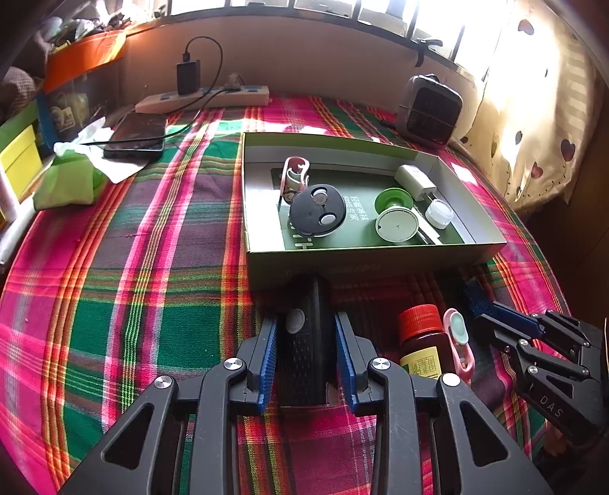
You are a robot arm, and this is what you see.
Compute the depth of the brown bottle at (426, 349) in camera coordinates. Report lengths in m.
0.103 meters

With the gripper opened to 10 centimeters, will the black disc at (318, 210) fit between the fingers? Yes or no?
yes

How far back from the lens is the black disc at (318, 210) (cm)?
16.2 centimeters

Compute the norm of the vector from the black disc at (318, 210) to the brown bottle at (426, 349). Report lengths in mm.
113 millimeters

